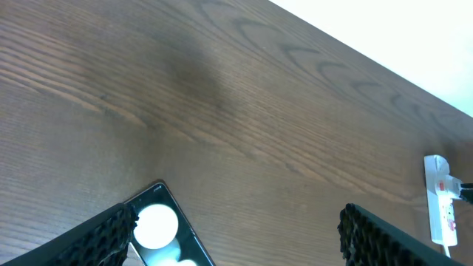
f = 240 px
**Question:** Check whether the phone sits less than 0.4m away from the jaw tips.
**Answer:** Yep

